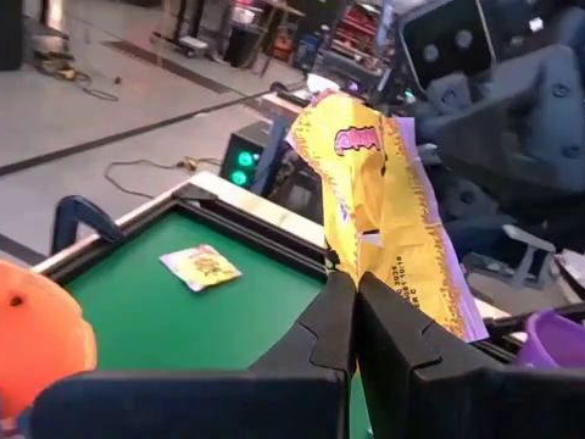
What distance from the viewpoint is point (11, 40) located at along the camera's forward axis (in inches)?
121.83

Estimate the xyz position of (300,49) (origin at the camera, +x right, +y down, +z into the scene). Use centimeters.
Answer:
(11.0, -217.8, 506.9)

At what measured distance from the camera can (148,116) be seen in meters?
3.40

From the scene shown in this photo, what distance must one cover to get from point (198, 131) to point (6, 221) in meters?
1.91

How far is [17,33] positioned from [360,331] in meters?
3.94

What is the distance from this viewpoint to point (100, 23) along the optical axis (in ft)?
15.93

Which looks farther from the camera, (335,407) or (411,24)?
(411,24)

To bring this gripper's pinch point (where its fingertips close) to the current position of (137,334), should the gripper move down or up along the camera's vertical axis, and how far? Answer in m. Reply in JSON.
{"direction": "down", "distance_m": 0.103}

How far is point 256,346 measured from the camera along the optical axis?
472 mm

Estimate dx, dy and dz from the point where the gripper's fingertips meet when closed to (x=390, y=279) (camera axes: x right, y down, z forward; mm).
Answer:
(13, -1, 12)

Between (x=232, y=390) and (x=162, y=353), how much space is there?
427 mm

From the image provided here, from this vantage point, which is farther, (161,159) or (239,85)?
(239,85)

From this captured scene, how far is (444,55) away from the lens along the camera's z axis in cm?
20.7

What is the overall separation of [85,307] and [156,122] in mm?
3193

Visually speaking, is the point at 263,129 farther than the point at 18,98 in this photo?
No

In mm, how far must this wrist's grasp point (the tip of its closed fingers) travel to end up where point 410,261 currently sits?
26

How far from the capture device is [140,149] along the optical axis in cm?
285.8

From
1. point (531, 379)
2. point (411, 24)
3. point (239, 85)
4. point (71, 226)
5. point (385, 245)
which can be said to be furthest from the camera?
point (239, 85)

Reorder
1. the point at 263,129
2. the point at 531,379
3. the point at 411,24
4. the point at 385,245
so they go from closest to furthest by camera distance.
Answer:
the point at 531,379, the point at 385,245, the point at 411,24, the point at 263,129

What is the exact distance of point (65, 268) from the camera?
1.506 ft

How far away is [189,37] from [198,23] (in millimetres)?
214

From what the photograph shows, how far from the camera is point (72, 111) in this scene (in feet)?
9.84

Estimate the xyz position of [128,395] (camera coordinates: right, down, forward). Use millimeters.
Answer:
(-15, 16, 36)

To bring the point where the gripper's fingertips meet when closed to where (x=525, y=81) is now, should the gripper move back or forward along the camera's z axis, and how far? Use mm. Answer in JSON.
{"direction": "forward", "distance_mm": 45}

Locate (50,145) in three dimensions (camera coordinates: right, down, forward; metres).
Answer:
(-1.467, -0.449, 2.494)

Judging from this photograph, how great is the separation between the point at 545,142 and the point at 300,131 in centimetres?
10.6

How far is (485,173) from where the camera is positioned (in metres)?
0.14
